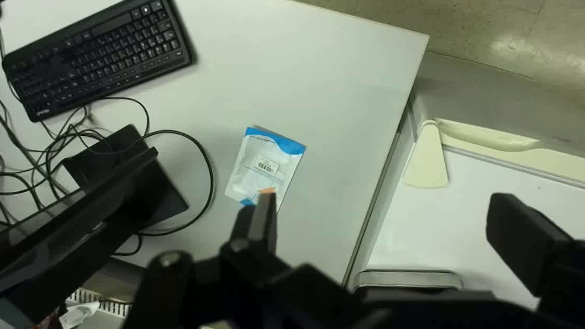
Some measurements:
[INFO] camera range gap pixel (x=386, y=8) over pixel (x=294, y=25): 587 mm.
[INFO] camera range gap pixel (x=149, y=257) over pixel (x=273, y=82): 278 mm.
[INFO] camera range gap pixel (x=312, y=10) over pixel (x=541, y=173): 119 mm.
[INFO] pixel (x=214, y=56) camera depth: 787 mm.
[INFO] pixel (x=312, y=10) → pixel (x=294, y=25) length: 43 mm.
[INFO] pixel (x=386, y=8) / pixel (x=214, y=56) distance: 778 mm.
